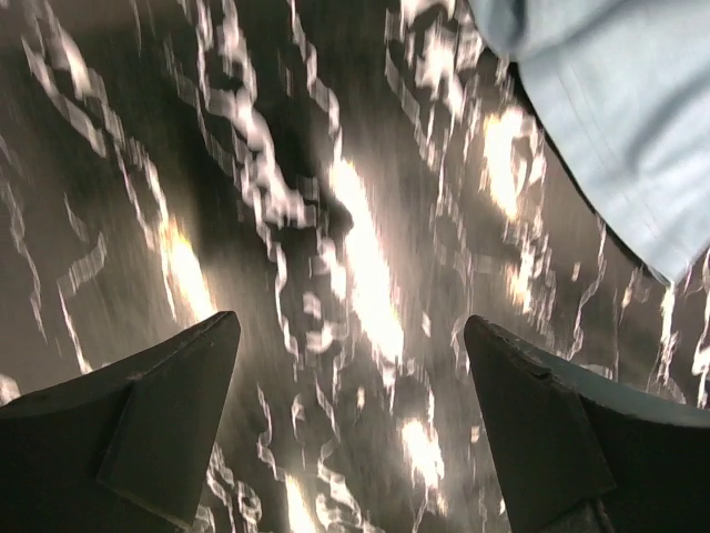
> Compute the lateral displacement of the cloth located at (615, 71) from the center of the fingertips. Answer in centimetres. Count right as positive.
+13.9
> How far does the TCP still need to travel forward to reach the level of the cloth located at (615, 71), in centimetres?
14.8
